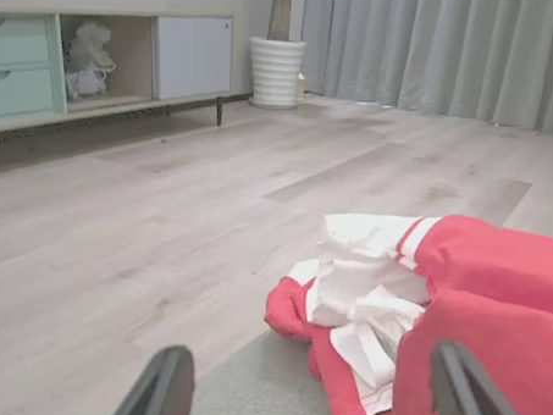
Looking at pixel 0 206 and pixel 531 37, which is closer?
pixel 0 206

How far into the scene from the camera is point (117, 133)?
2766mm

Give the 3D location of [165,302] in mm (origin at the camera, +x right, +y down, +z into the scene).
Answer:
(-233, 199, 1253)

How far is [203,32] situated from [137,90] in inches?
15.46

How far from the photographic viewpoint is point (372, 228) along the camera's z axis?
0.367 m

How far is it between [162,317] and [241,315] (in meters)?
0.156

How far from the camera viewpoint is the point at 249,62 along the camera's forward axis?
3.714m

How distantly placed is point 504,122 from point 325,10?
140.6 centimetres

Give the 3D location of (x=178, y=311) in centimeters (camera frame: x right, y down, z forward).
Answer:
(-19.9, 21.4, 121.4)

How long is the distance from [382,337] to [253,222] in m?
1.412

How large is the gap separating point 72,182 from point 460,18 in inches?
107.23

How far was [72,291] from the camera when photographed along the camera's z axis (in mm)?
1281

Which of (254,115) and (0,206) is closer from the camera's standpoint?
(0,206)

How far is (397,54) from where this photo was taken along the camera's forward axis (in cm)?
402.3

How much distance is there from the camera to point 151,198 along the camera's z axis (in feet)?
6.254

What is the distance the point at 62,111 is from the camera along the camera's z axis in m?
2.191

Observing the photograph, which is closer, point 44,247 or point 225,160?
point 44,247

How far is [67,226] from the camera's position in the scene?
5.396ft

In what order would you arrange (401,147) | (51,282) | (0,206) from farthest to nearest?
(401,147)
(0,206)
(51,282)

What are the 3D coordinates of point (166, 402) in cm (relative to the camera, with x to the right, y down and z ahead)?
(-1.7, 2.9, 8.8)

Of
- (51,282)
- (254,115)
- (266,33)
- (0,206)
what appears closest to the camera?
(51,282)

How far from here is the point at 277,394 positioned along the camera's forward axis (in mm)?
353

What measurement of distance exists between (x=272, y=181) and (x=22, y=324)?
1.186 meters
